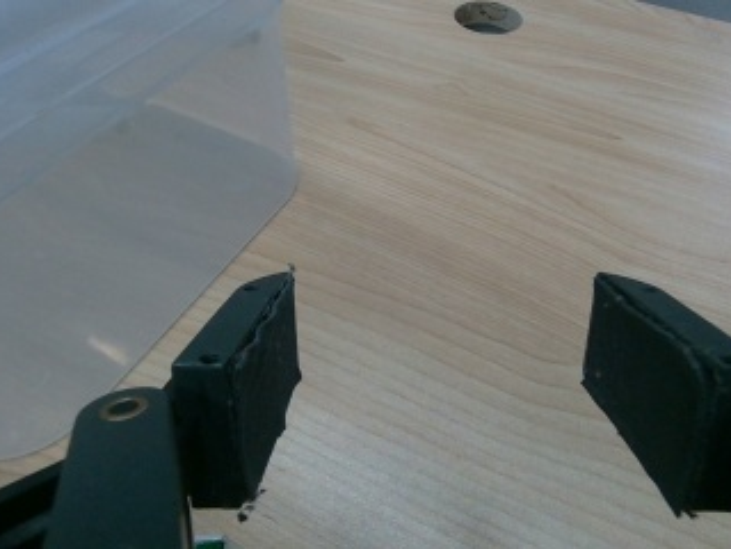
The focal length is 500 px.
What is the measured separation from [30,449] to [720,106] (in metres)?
0.384

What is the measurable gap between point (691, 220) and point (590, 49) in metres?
0.162

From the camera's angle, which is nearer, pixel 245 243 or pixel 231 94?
pixel 231 94

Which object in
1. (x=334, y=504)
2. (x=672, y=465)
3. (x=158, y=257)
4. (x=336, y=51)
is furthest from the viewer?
(x=336, y=51)

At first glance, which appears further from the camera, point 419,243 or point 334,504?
point 419,243

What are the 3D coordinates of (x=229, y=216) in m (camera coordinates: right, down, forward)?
(-0.055, -0.024, 0.207)

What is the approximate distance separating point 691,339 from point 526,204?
176 millimetres

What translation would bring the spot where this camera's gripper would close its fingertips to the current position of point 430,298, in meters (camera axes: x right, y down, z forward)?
(0.011, 0.004, 0.095)

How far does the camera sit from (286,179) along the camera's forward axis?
0.235 meters

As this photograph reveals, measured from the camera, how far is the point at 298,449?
0.559 feet

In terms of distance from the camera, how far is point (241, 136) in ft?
0.633

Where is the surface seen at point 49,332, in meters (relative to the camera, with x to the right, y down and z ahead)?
(-0.094, 0.017, 0.154)

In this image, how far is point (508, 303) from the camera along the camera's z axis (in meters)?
0.204

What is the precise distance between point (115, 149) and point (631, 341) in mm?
140

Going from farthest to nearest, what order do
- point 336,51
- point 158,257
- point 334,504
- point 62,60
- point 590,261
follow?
point 336,51, point 590,261, point 158,257, point 334,504, point 62,60

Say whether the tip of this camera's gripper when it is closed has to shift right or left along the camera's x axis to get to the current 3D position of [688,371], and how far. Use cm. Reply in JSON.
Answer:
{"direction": "right", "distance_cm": 3.1}

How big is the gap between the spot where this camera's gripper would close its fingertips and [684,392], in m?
0.053

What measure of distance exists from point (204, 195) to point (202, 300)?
0.046 metres

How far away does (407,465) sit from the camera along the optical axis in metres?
0.166

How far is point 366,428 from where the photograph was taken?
0.174 meters

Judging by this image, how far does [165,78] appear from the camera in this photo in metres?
0.147

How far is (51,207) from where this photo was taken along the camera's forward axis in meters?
0.135

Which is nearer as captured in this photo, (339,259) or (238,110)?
(238,110)

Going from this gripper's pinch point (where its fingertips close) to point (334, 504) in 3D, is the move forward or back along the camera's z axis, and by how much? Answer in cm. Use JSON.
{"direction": "forward", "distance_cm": 4.8}

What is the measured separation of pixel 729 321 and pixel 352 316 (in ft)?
0.513

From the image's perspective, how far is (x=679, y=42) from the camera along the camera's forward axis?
1.096 feet

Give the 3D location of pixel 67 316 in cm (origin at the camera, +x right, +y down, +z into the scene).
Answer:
(-9.1, 1.3, 15.7)
